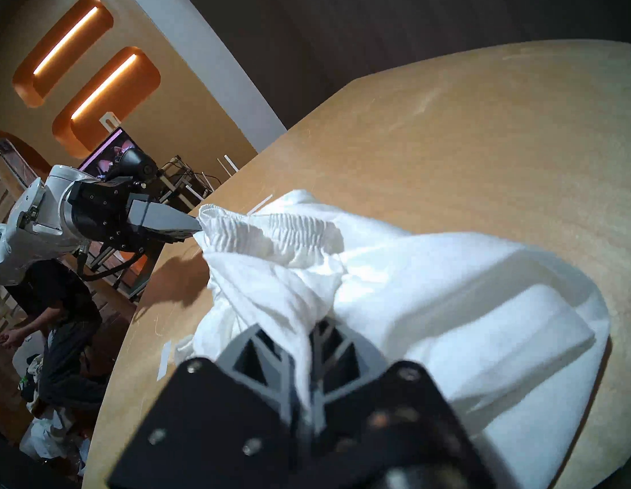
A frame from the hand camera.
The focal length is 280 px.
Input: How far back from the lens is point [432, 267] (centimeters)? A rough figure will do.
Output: around 11 cm
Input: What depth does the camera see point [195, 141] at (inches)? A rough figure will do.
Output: around 73 in
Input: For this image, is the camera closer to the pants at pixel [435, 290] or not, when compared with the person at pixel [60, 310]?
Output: yes
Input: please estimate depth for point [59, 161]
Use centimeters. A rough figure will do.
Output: around 170 cm
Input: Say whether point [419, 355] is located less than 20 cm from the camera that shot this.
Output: yes
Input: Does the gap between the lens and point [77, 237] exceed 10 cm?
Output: yes
